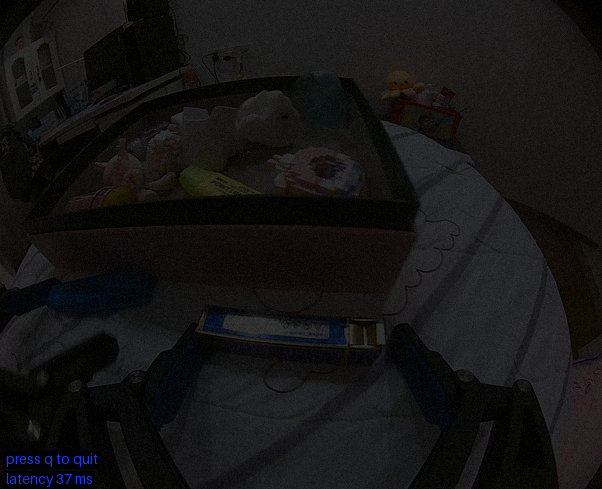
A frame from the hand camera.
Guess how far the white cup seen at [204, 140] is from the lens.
Maybe 0.163 m.
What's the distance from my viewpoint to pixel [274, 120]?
Somewhere near 0.183 m.
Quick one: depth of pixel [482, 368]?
Approximately 0.086 m.
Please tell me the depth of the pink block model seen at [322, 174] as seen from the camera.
Estimated at 0.142 m.
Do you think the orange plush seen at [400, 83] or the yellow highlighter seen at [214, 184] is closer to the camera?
The yellow highlighter.
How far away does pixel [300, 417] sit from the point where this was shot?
0.082 m.
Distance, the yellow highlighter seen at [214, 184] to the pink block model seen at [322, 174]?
approx 0.073 m
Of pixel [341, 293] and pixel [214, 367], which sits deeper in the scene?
That would be pixel [341, 293].
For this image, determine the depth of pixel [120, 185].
0.155 m from the camera.
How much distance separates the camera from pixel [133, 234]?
Roughly 0.097 m.
